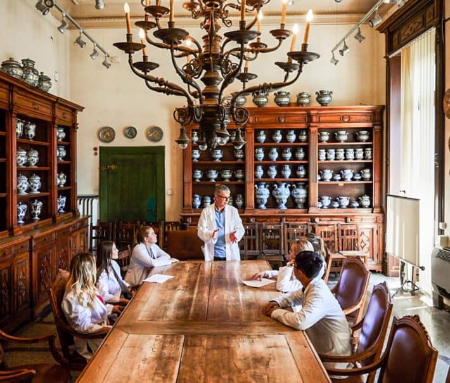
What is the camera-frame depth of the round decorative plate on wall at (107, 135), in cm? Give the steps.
Edges: (97, 134), (115, 134)
Real size across the line of sight ≈ 31.2 cm
Apparent size = 115 − 97 = 18 px
Focal length ≈ 450 px
Distance = focal length × real size ÷ apparent size = 450 × 31.2 ÷ 18 = 780.0 cm
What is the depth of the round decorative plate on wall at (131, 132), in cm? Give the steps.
Edges: (123, 132), (137, 132)
Real size across the line of sight ≈ 24.4 cm
Apparent size = 137 − 123 = 14 px
Distance = focal length × real size ÷ apparent size = 450 × 24.4 ÷ 14 = 784.3 cm
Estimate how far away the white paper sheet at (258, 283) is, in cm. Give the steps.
Edges: (243, 284), (275, 281)
Real size across the line of sight ≈ 25.1 cm
Apparent size = √((275 − 243)² + (284 − 281)²) = 32 px
Distance = focal length × real size ÷ apparent size = 450 × 25.1 ÷ 32 = 353.0 cm
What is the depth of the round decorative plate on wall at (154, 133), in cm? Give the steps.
Edges: (145, 134), (163, 134)
Real size across the line of sight ≈ 29.9 cm
Apparent size = 163 − 145 = 18 px
Distance = focal length × real size ÷ apparent size = 450 × 29.9 ÷ 18 = 747.5 cm
